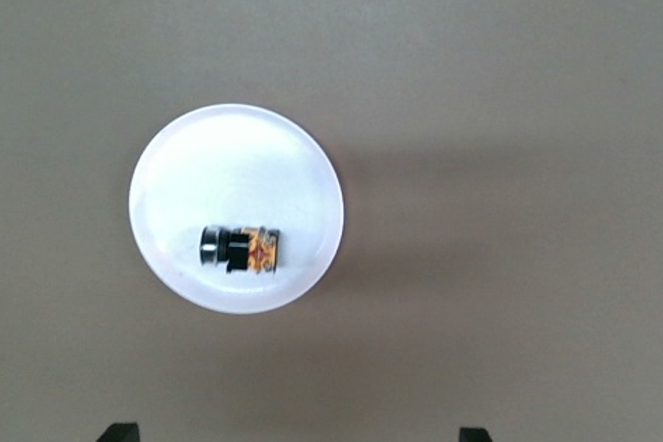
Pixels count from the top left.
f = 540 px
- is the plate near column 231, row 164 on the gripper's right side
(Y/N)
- N
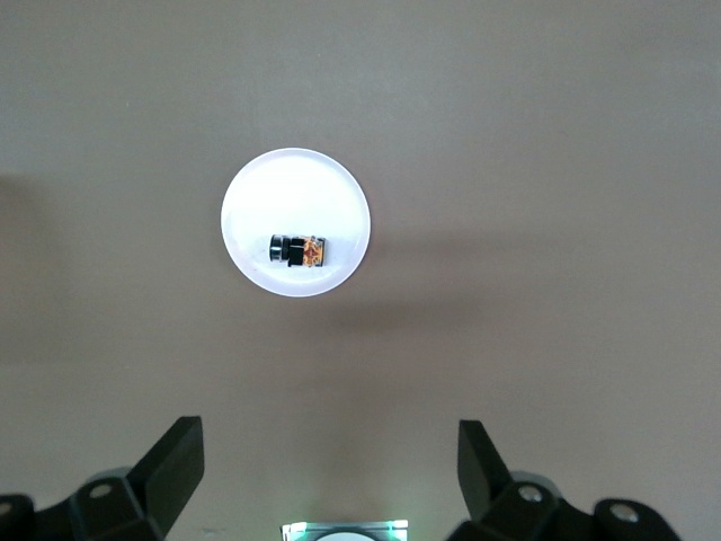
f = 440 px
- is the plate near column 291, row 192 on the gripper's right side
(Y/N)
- N
